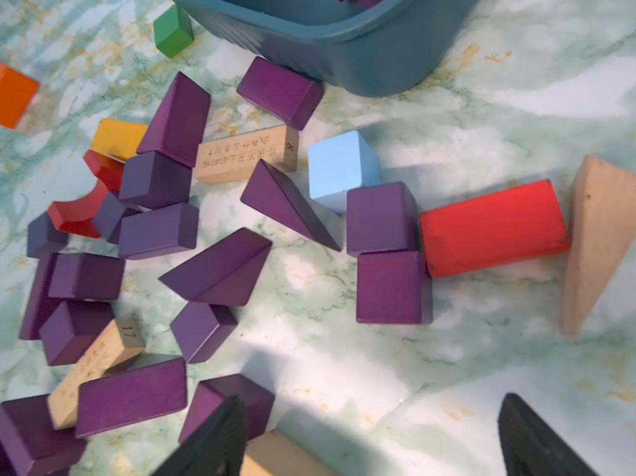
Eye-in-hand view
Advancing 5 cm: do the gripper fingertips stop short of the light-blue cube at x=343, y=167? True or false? true
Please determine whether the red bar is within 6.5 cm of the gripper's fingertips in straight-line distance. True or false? false
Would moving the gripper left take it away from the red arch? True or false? false
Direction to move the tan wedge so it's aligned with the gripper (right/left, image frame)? left
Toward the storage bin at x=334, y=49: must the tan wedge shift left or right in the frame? left
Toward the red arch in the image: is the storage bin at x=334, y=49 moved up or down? down
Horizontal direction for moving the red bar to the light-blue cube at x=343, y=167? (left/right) left
